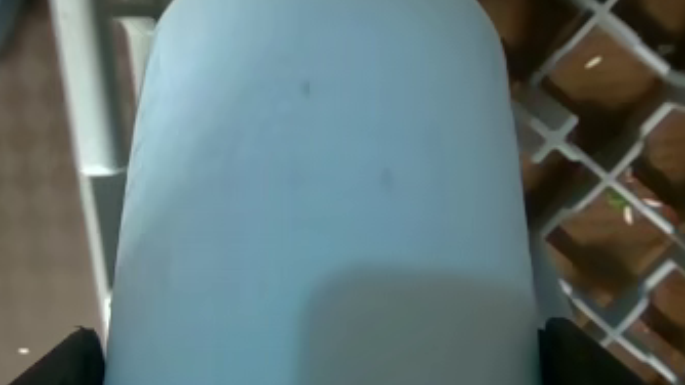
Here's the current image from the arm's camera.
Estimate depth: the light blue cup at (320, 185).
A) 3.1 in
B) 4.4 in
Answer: A
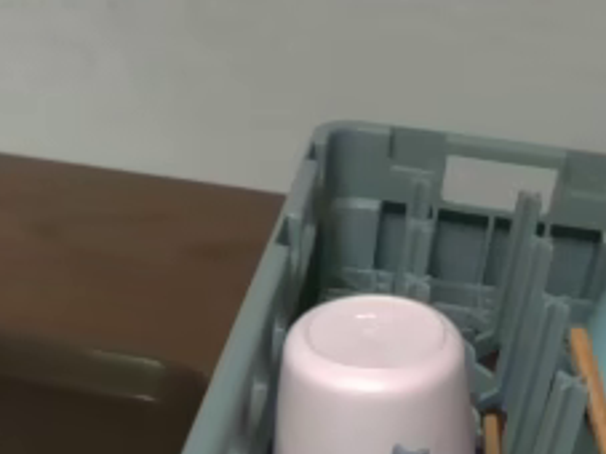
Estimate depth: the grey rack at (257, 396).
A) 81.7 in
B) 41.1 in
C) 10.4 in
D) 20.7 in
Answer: C
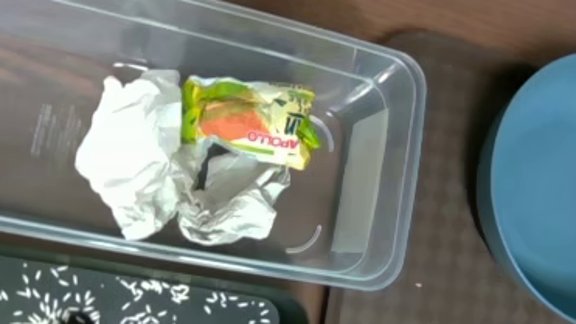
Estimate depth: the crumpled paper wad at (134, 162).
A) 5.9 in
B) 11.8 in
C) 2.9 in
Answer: B
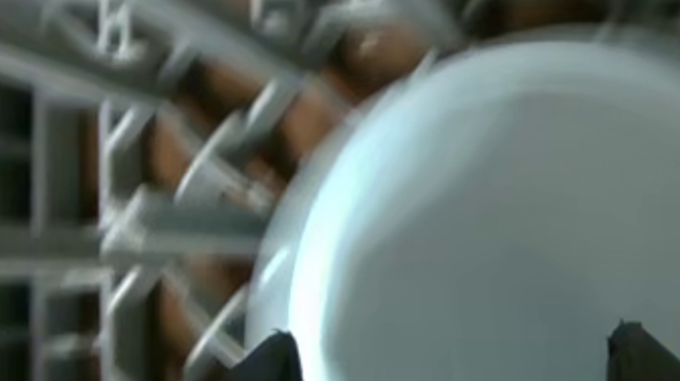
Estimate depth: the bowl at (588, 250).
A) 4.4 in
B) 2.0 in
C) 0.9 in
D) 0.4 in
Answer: A
